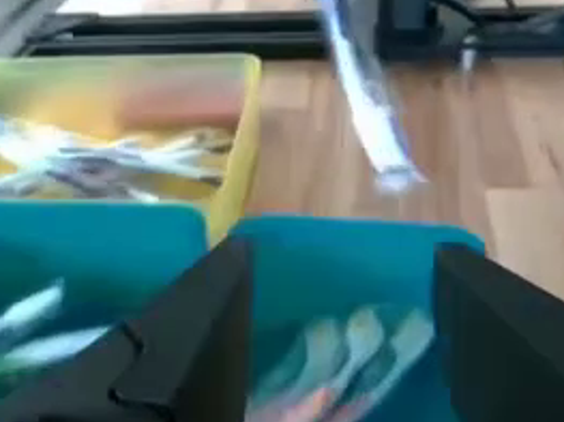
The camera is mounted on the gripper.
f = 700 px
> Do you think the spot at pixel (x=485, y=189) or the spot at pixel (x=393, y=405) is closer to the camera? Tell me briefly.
The spot at pixel (x=393, y=405), I think.
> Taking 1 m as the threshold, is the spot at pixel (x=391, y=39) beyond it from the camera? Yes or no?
No.
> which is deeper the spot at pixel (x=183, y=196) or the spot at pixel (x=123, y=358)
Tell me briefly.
I'd go with the spot at pixel (x=183, y=196).
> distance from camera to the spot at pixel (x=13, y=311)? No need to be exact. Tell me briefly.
Around 0.38 m.
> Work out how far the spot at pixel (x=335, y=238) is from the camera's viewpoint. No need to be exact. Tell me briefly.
It's about 0.35 m away.
